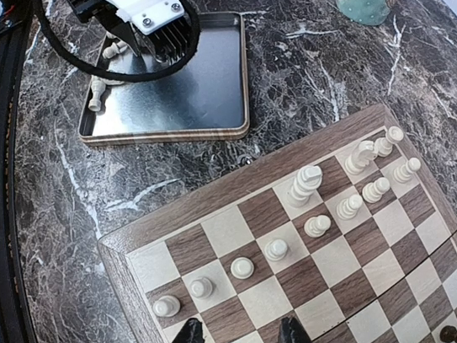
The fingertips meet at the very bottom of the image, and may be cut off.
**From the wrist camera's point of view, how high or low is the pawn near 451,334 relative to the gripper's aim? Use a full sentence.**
The end-effector-frame vertical offset from the gripper line to the pawn near 451,334 comes out to 9.9 cm down.

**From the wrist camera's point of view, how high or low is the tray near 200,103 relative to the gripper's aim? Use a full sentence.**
The end-effector-frame vertical offset from the gripper line to the tray near 200,103 comes out to 4.1 cm up.

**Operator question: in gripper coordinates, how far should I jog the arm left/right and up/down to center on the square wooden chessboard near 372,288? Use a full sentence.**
Aligning the claw with the square wooden chessboard near 372,288 in the end effector's frame takes 10.1 cm right and 7.0 cm down.

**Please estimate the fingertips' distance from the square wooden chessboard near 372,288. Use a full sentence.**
From the end effector fingertips to the square wooden chessboard it is 14.8 cm.

